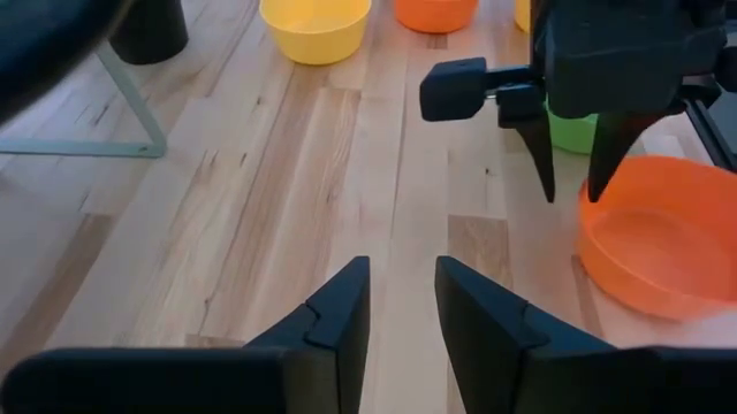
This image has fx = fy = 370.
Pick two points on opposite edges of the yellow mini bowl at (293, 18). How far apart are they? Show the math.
Physical size ≈ 9.6 cm
Edges: (271, 32), (363, 32)
Apparent size = 363 − 271 = 92 px
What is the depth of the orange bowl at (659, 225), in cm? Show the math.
Physical size ≈ 10.9 cm
Edges: (657, 156), (657, 314)
Apparent size = 314 − 156 = 158 px
Distance from the camera = focal length × physical size ÷ apparent size = 370 × 10.9 ÷ 158 = 25.5 cm
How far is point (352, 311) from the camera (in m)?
0.072
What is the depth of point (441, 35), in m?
0.441
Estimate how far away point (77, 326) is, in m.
0.250
